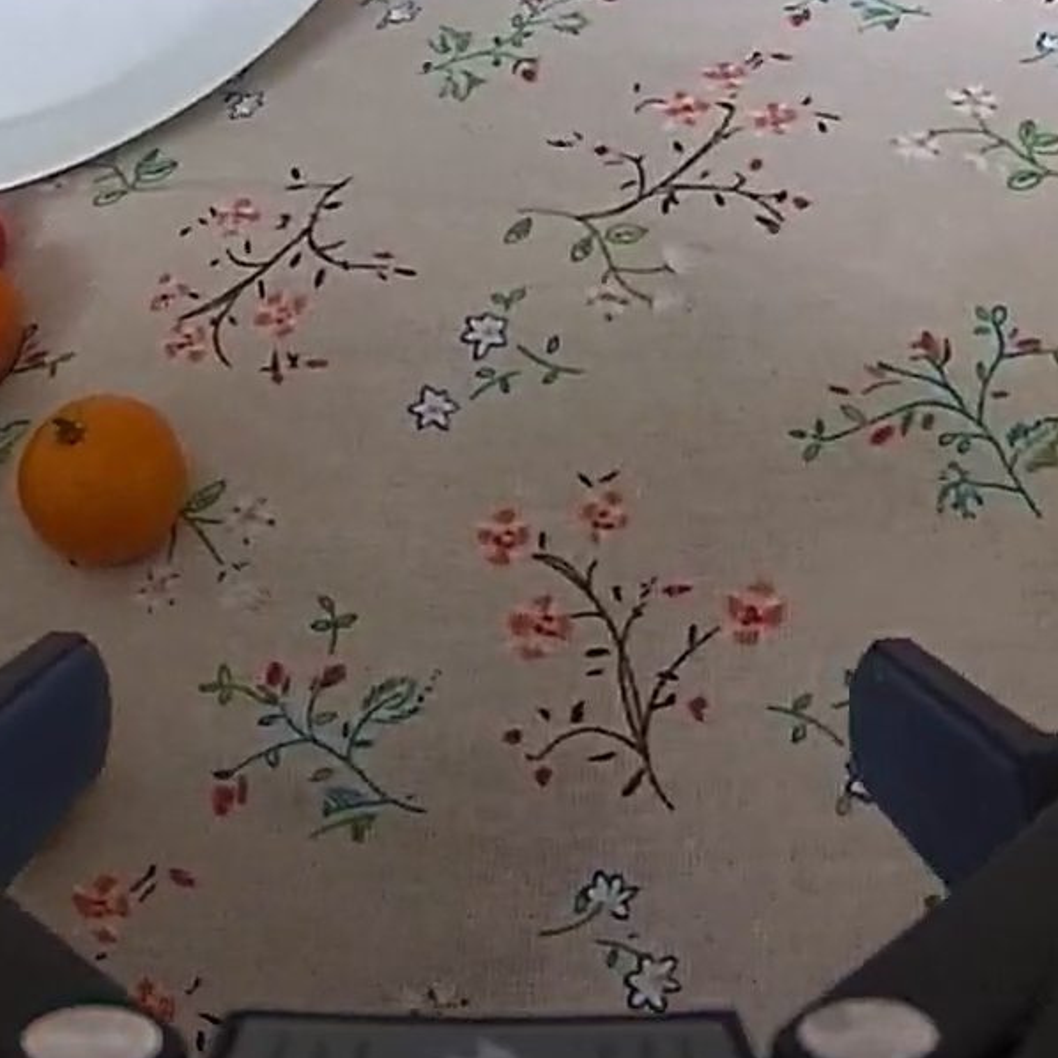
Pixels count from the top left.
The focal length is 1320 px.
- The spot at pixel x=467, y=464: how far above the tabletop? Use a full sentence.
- The spot at pixel x=467, y=464 is 0.000 m above the tabletop.
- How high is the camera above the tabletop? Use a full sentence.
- The camera is 0.200 m above the tabletop.
